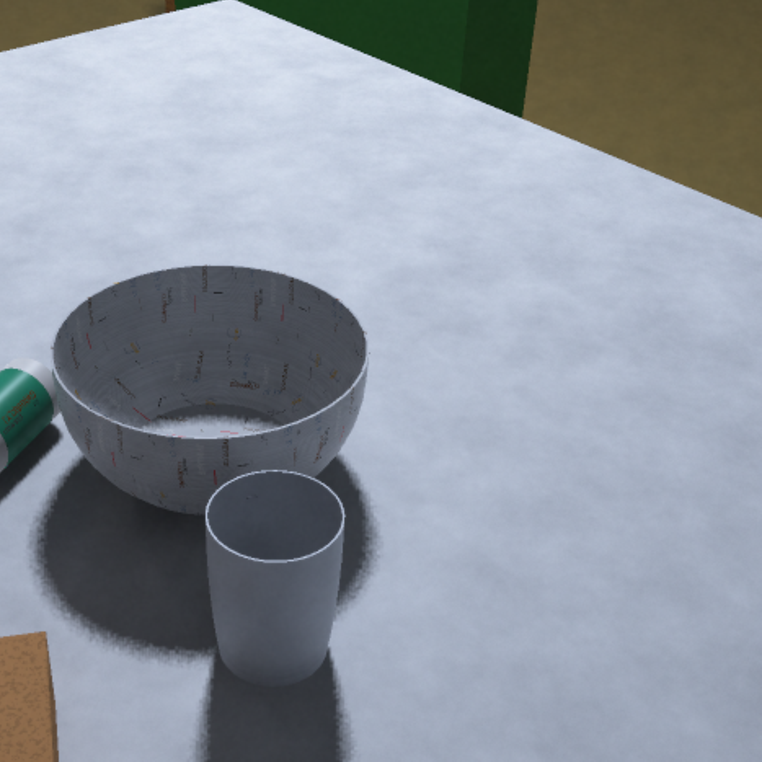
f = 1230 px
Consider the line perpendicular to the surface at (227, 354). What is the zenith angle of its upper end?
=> 56 deg
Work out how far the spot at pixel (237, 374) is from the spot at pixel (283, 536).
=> 21.9 centimeters
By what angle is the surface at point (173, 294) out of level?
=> 86 deg
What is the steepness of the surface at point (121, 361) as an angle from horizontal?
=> 63 deg
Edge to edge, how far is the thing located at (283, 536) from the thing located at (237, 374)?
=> 1.0 centimeters
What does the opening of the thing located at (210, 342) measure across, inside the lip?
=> 20.7 centimeters
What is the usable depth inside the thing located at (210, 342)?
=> 9.5 centimeters
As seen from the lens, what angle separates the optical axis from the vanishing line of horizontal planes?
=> 35 deg
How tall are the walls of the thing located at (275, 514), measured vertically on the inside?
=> 9.9 centimeters
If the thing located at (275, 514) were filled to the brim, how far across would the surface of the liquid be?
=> 7.4 centimeters
